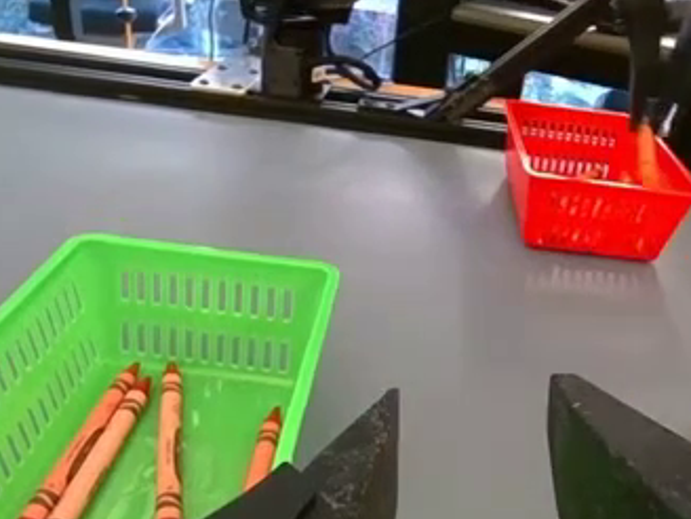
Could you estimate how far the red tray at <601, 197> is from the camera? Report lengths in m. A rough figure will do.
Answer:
about 0.41 metres
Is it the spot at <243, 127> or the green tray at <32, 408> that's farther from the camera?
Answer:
the spot at <243, 127>
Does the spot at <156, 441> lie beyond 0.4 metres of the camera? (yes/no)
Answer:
no
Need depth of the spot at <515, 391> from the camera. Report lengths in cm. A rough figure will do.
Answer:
about 32 centimetres
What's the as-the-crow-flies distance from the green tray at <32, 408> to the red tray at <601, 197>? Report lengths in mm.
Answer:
about 327 millimetres
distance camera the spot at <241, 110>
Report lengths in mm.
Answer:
about 613 millimetres
